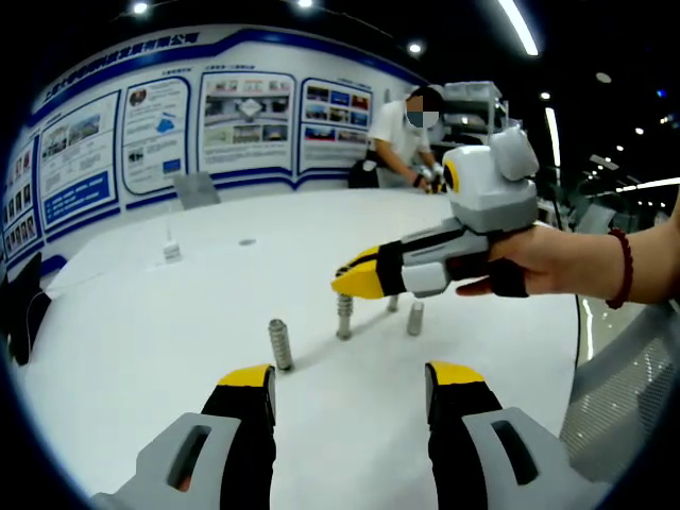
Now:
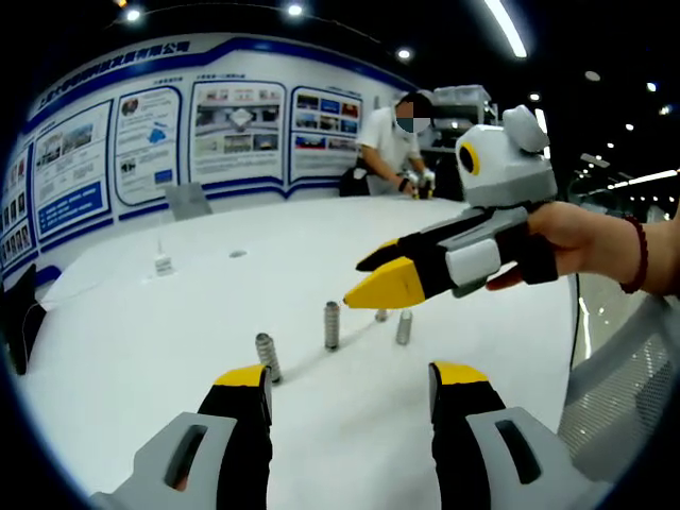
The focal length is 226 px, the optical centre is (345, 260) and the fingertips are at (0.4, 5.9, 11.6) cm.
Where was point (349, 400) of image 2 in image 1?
[359, 389]
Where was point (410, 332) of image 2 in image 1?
[422, 323]
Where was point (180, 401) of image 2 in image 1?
[186, 392]
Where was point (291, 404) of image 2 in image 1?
[300, 394]
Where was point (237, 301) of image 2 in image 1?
[247, 289]
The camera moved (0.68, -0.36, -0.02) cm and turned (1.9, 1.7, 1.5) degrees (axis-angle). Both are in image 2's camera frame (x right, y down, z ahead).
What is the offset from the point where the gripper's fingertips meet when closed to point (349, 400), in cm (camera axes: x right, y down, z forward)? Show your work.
Same point in image 1: (359, 389)
Lens distortion: too large to triangulate
Estimated depth ≈ 17.2 cm
Right of the camera ≈ 0.3 cm
Down from the camera ≈ 12.3 cm
Offset = (right, down, depth) - fingertips = (0.3, 12.3, 17.2) - (0.4, 5.9, 11.6) = (-0.1, 6.4, 5.6) cm
Would closing now pinch that exact spot? no
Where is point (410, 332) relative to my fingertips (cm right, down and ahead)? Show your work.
Same point in image 1: (422, 323)
Lens distortion: small
With the camera's turn undone = (422, 323) rotated by (-1.9, -1.7, -1.5) degrees = (417, 329)
Shift in x = 417 - 410 = 7 px, too small to triangulate
Estimated depth ≈ 26.0 cm
Right of the camera ≈ 8.0 cm
Down from the camera ≈ 8.8 cm
Offset = (right, down, depth) - fingertips = (8.0, 8.8, 26.0) - (0.4, 5.9, 11.6) = (7.6, 2.9, 14.4) cm
Would closing now pinch that exact spot? no
